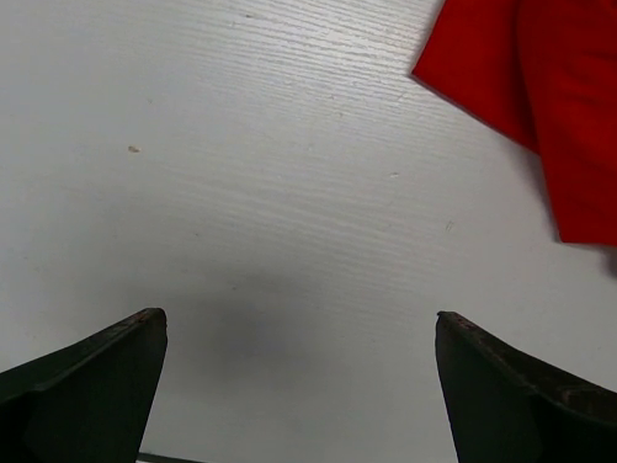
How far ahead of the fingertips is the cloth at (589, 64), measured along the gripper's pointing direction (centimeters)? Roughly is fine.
14 cm.
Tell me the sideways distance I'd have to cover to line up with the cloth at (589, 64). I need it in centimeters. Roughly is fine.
14 cm to the right.
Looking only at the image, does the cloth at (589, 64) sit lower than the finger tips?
No.
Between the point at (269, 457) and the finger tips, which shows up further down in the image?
The point at (269, 457).
